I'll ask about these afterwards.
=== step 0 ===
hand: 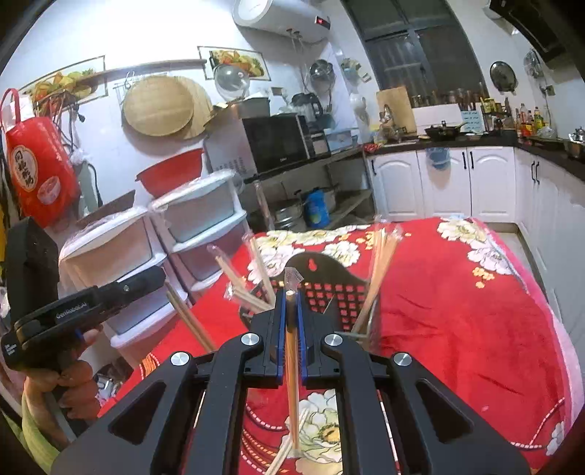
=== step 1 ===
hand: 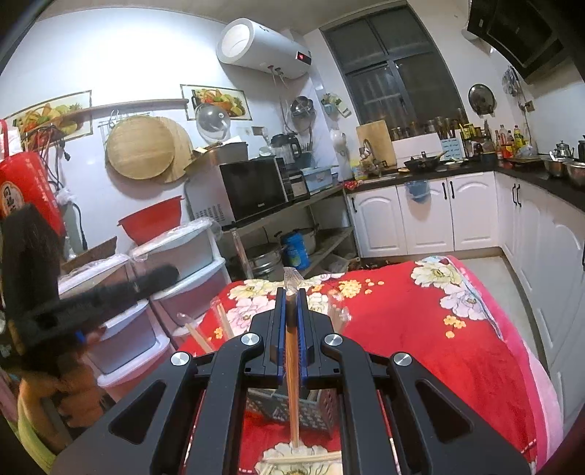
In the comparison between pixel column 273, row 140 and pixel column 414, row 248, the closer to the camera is pixel column 273, row 140.
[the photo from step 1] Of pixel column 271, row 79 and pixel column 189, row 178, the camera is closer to pixel column 189, row 178.
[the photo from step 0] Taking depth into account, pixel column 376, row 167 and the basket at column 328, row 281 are 1648mm apart.
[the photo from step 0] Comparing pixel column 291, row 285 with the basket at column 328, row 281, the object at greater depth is the basket at column 328, row 281.
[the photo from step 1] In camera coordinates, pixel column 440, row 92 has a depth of 1452mm.
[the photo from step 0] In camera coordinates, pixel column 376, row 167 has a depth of 1658mm.
